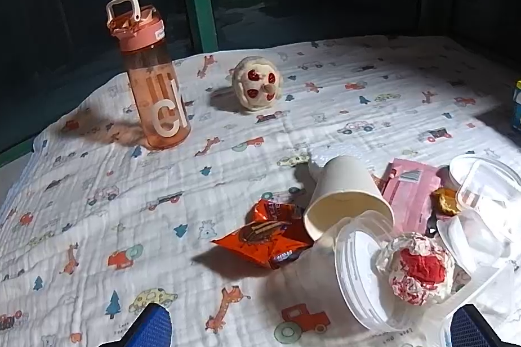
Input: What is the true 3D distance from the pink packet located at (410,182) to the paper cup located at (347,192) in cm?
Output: About 11.3 cm.
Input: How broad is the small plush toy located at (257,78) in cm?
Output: I'd put it at 7.6 cm.
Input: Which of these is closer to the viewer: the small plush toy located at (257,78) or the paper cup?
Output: Going with the paper cup.
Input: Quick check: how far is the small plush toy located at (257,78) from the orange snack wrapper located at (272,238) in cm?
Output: About 31.0 cm, straight-line.
